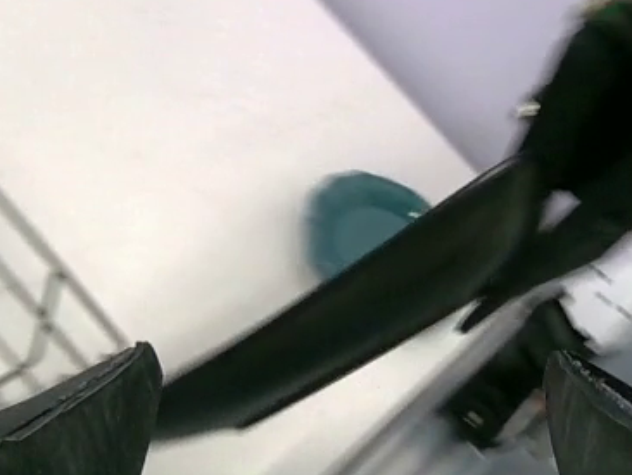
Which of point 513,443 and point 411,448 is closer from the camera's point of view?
point 411,448

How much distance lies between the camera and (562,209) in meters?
0.237

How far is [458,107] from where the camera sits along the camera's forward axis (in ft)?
3.171

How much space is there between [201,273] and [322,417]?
175 mm

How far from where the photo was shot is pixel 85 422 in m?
0.115

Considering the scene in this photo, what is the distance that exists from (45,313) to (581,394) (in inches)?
20.32

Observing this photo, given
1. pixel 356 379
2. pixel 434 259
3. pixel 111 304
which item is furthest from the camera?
pixel 356 379

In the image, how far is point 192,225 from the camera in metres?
0.675

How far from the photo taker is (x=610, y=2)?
0.204 m

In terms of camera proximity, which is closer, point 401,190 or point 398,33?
point 401,190

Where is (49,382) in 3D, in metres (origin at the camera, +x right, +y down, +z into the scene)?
(-0.204, 0.112, 0.530)

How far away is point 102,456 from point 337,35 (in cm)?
91.8

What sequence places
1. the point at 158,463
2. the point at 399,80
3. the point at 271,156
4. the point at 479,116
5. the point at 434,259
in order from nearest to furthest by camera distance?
1. the point at 434,259
2. the point at 158,463
3. the point at 271,156
4. the point at 479,116
5. the point at 399,80

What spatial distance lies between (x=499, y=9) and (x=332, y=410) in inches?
22.35

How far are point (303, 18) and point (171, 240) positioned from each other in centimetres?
45.1

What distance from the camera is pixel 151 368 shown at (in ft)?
0.487

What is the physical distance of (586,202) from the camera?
0.230m

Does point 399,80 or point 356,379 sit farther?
point 399,80

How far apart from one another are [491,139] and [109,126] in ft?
1.702

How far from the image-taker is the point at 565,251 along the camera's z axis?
24.4 cm

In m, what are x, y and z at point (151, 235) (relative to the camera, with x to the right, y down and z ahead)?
(-0.152, -0.001, 0.648)

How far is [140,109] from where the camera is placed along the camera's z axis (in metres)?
0.735

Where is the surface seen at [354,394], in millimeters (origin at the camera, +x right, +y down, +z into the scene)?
(37, 150, 638)
